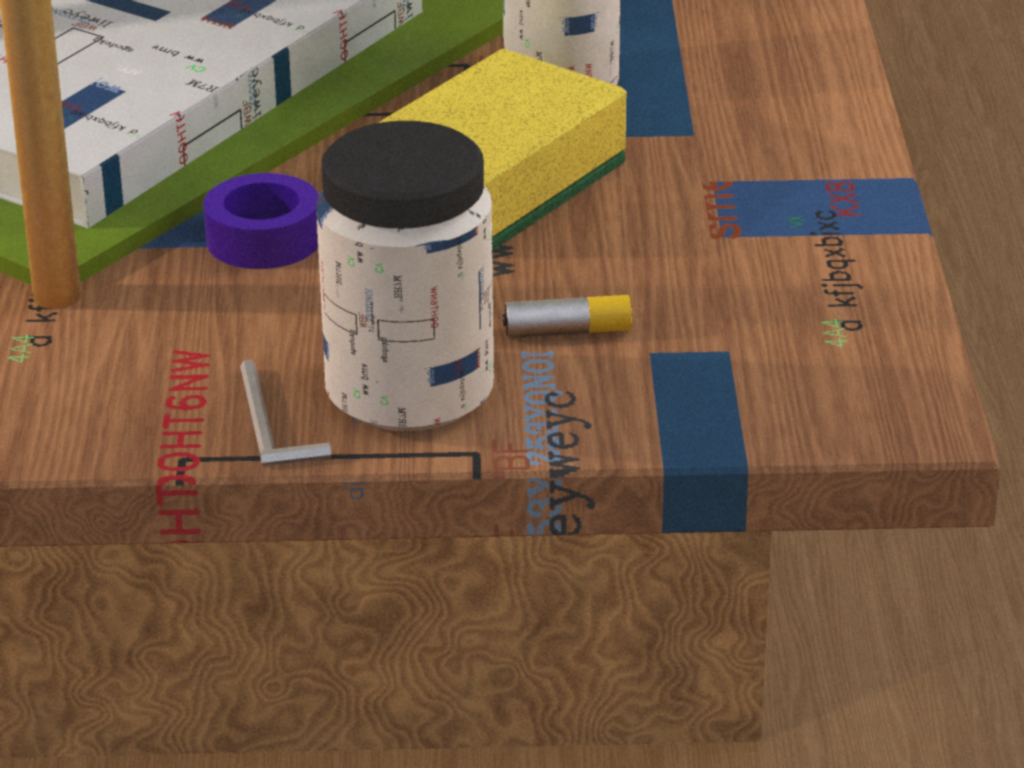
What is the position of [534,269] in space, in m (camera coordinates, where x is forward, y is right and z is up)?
(1.215, 0.009, 0.048)

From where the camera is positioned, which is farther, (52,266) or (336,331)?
(52,266)

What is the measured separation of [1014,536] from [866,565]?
0.128 metres

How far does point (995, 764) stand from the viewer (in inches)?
82.50

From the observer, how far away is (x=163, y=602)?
80.22 inches

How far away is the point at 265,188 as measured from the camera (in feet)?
4.073

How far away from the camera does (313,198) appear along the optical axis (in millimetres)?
1228

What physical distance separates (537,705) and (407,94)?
0.833 metres

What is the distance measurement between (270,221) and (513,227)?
0.339ft

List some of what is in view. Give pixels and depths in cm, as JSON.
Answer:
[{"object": "battery", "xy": [567, 316], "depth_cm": 116.2}]

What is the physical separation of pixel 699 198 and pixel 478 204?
20.6 cm

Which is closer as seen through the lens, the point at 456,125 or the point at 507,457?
the point at 507,457

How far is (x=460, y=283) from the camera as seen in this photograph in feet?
3.542

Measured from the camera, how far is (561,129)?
124.1 centimetres

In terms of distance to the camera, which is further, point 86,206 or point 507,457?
point 86,206

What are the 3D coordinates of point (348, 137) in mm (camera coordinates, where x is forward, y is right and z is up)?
(1091, -61, 92)

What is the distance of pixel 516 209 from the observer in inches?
48.44

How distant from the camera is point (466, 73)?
1285 mm
